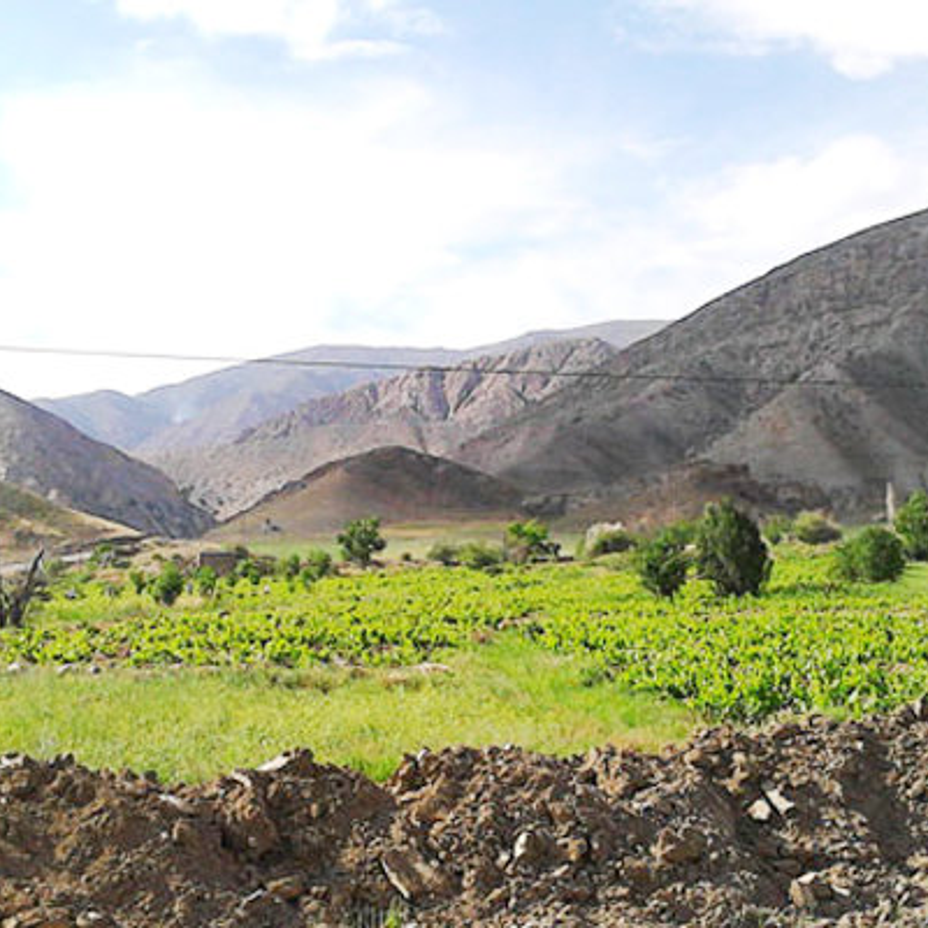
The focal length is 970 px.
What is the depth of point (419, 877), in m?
5.258
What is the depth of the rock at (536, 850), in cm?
537.5
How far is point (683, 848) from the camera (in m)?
5.441
